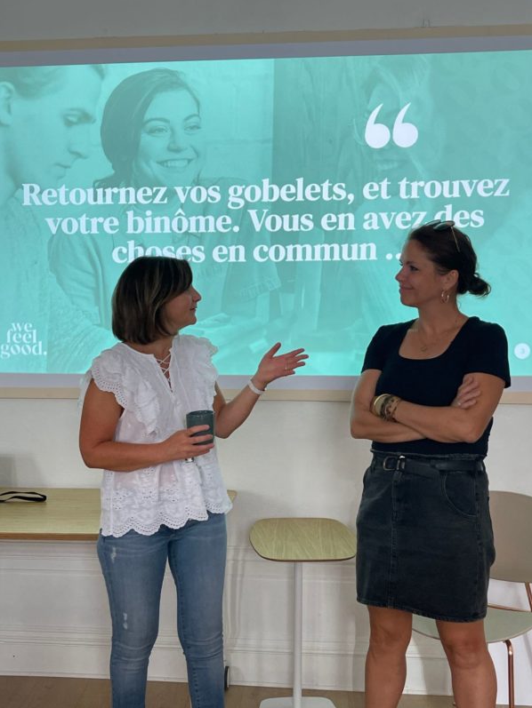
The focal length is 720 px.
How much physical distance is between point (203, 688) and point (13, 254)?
6.10ft

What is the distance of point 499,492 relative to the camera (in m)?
2.58

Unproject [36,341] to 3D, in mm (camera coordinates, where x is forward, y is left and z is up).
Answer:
(2947, 933, 51)

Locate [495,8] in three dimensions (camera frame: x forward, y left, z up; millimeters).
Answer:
(2775, -879, 1328)

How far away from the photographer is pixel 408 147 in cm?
280

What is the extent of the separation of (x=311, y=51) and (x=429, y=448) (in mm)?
1686

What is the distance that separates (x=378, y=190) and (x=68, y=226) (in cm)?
125

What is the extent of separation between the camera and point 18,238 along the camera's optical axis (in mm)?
2947

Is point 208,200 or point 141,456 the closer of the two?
point 141,456

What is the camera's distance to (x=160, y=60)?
2861 millimetres

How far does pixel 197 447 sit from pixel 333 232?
1336 mm

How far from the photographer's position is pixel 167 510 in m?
1.85

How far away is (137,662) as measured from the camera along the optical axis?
189 cm

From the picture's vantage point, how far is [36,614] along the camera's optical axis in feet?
9.68

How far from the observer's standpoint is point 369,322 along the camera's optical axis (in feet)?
9.36

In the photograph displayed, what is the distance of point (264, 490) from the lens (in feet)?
9.49

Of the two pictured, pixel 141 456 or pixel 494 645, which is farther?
pixel 494 645

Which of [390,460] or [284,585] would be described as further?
[284,585]

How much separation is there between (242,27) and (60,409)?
1687mm

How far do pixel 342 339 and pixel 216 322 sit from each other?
0.50 metres

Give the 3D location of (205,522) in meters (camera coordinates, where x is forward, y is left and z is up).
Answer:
(1.90, 0.16, -0.44)
